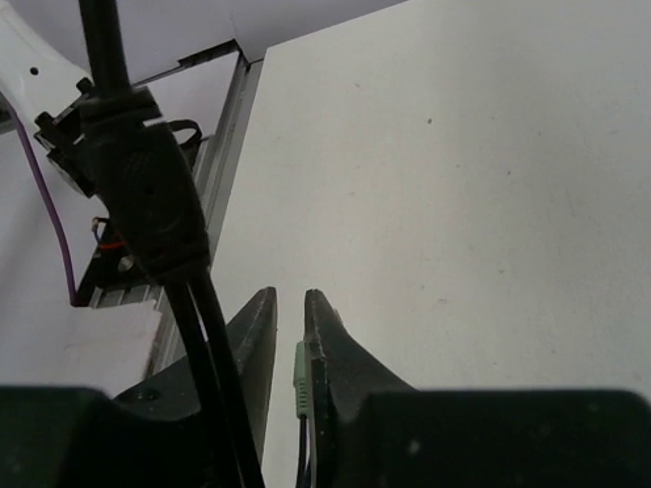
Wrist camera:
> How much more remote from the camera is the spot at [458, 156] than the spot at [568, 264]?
The extra depth of the spot at [458, 156] over the spot at [568, 264] is 100 millimetres.
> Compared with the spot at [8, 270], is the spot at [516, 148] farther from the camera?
No
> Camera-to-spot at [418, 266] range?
The image puts the spot at [418, 266] at a depth of 385 millimetres.
